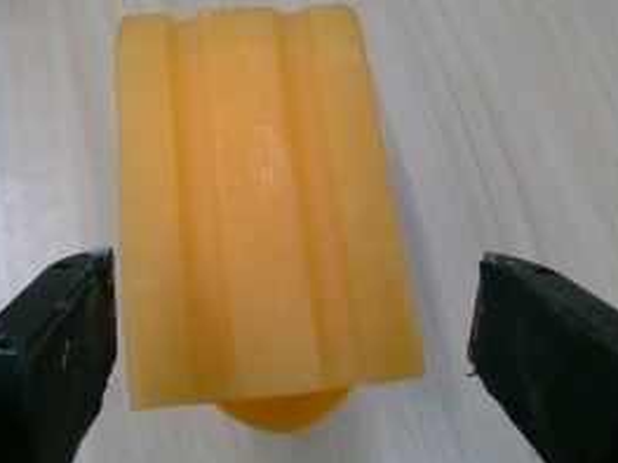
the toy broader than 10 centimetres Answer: no
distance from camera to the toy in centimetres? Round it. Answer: 13 centimetres
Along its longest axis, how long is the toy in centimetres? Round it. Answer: 12 centimetres
